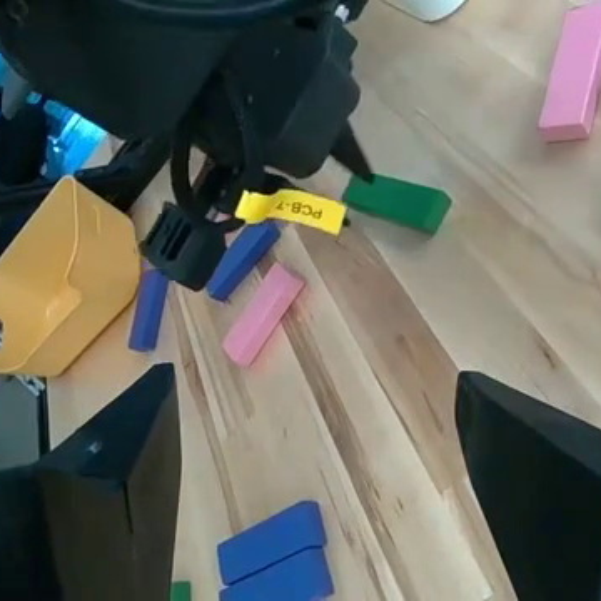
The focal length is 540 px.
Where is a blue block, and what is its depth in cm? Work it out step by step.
Pixel: (289, 533)
Opposite edges: (262, 523), (278, 561)
Size in the image = sqrt((278 - 262)^2 + (561 - 523)^2) = 41 px
True size ≈ 2.3 cm
Depth = focal length * true size / size in the image = 540 * 2.3 / 41 = 30.3 cm
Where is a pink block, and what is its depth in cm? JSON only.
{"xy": [583, 52], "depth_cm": 28.3}
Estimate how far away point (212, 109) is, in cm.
22.1
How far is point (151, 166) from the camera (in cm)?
59.1
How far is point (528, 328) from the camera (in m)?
0.271
